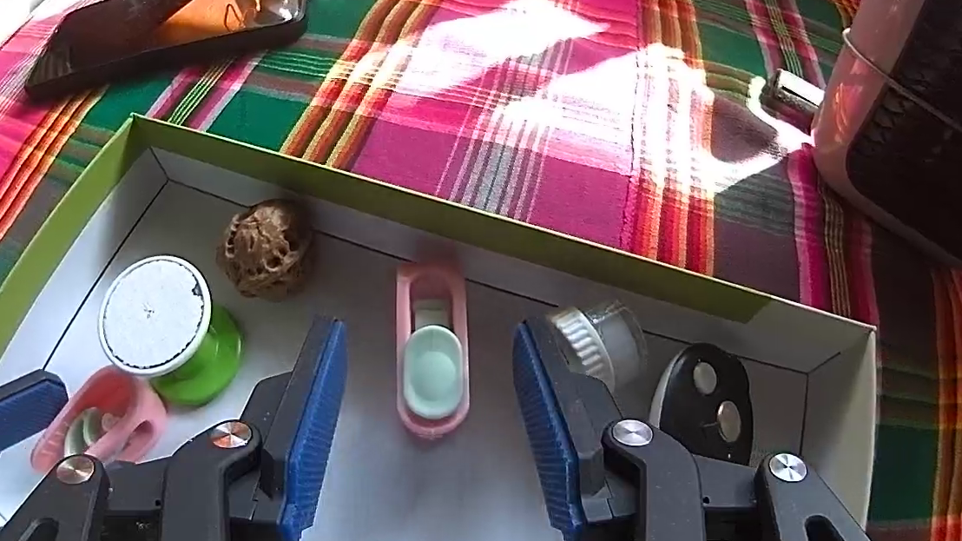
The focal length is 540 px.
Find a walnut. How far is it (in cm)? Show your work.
Position in the image: (266, 247)
Edges: (260, 297), (268, 201)
Size in pixels = sqrt((268 - 260)^2 + (297 - 201)^2) = 96 px
Real size ≈ 2.7 cm
Depth = focal length * real size / size in pixels = 540 * 2.7 / 96 = 15.2 cm
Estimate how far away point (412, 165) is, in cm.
18.6
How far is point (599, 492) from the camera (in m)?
0.069
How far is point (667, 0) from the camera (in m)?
0.249
